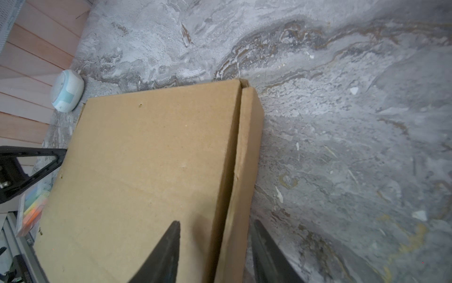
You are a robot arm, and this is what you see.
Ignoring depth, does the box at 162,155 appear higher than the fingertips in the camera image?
Yes.

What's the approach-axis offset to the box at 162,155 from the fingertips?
The box at 162,155 is 2.3 inches ahead.

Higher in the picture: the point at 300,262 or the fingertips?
In the picture, the fingertips appear higher than the point at 300,262.

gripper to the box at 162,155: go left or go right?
That's left.

